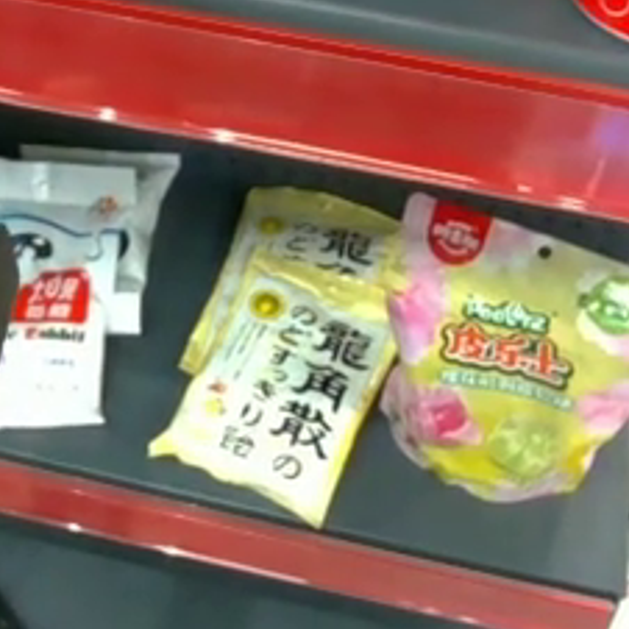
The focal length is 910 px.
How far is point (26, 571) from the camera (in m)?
0.997
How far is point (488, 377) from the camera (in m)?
0.568
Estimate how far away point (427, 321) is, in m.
0.566
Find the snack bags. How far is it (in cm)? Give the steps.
Pixel: (293, 357)
Opposite edges: (215, 348), (365, 415)
Span in the image = sqrt((365 - 215)^2 + (415 - 348)^2) = 164 px
Real span: about 11.9 cm
Distance from the camera = focal length * real span / span in the image = 910 * 11.9 / 164 = 66.0 cm
